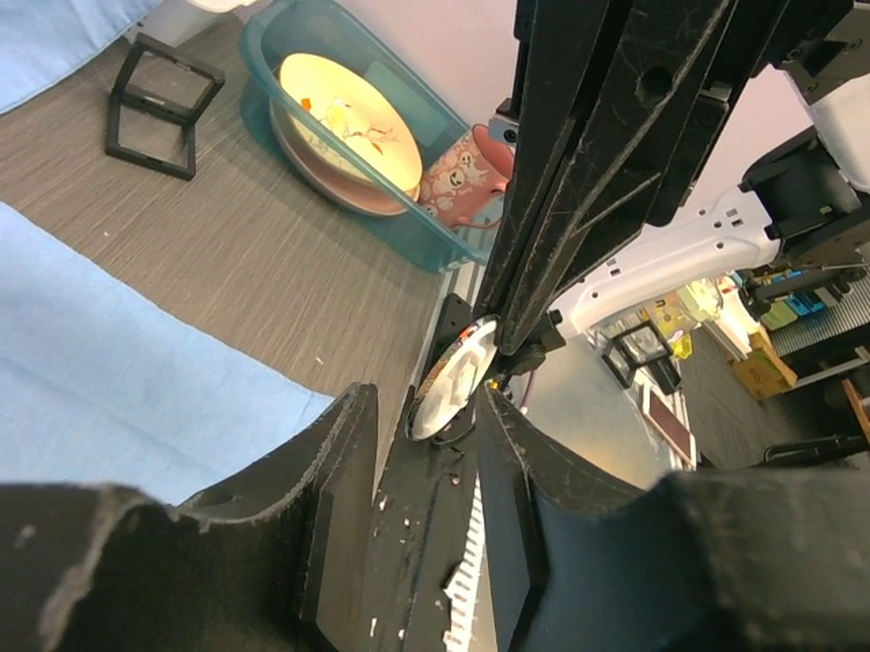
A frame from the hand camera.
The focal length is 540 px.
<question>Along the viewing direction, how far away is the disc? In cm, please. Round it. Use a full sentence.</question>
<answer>Along the camera's viewing axis, the disc is 15 centimeters out.</answer>
